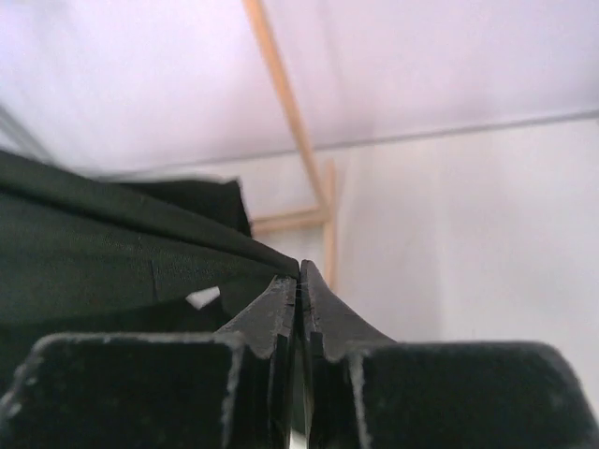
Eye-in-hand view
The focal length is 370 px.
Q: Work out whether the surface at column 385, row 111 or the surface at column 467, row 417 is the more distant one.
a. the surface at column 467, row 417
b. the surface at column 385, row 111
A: b
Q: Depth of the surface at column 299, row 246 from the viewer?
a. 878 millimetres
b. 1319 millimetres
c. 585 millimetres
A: c
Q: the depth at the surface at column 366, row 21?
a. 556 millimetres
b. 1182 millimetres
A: a
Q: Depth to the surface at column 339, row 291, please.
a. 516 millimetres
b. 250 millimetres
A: a
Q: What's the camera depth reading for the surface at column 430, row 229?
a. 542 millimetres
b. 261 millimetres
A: a
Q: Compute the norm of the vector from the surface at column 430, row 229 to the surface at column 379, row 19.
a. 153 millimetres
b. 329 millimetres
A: b
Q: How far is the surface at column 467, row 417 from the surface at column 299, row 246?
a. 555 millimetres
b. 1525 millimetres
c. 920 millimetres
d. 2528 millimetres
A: a
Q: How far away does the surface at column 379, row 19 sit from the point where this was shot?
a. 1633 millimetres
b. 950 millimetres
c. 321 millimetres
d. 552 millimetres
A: d
